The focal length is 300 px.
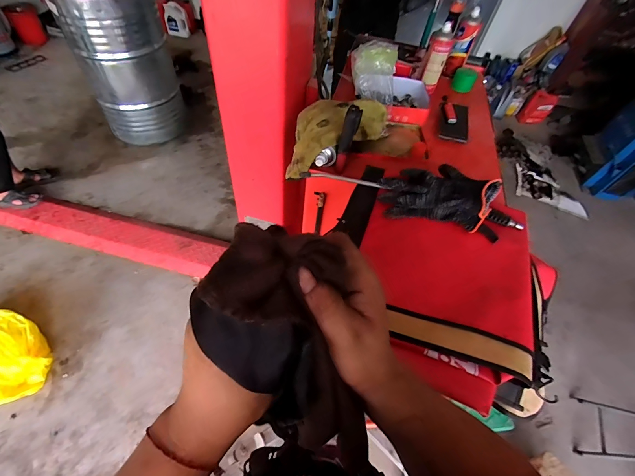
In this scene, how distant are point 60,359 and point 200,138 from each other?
1.74m

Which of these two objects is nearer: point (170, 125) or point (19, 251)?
point (19, 251)

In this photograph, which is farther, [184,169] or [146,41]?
[184,169]

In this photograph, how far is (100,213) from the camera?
1.74 metres

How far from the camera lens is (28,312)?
144.4 cm

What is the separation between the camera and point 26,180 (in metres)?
1.83

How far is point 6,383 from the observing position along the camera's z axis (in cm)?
116.2

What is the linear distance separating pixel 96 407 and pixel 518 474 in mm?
1491

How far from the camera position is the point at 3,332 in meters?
1.20

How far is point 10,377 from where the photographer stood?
1130mm

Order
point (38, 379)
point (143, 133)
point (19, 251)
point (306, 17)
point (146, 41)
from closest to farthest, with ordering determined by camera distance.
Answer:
point (306, 17) → point (38, 379) → point (19, 251) → point (146, 41) → point (143, 133)

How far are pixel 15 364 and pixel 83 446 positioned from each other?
42.9cm

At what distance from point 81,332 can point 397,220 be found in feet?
5.11

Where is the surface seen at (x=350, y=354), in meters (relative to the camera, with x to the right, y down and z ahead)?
(0.022, 0.080, 0.206)

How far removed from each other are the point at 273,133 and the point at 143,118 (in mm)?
1850

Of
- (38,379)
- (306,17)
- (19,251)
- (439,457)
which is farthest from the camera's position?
(19,251)

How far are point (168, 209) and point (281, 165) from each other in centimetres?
139.9

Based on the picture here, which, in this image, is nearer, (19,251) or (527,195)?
(19,251)

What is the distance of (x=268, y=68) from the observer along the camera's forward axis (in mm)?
669

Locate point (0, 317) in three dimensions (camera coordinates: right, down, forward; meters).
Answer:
(-1.334, 0.336, 1.217)

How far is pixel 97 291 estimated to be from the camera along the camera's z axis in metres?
1.50

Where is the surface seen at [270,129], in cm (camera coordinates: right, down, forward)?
(-12.5, -28.2, 79.7)

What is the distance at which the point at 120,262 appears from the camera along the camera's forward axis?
1610 mm
